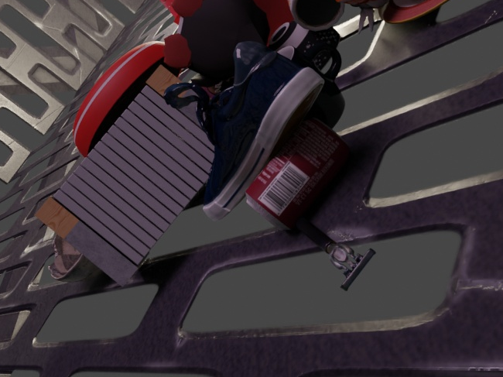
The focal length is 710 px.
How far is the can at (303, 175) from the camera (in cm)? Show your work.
Opposite edges: (331, 129), (263, 216)
Actual size across the view ≈ 11.7 cm
Apparent size = √((331 − 263)² + (216 − 129)²) = 110 px
Depth = focal length × actual size / apparent size = 710 × 11.7 / 110 = 75.5 cm
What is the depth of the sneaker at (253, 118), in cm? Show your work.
Opposite edges: (314, 70), (206, 214)
Actual size across the view ≈ 20.4 cm
Apparent size = √((314 − 206)² + (214 − 70)²) = 180 px
Depth = focal length × actual size / apparent size = 710 × 20.4 / 180 = 80.5 cm
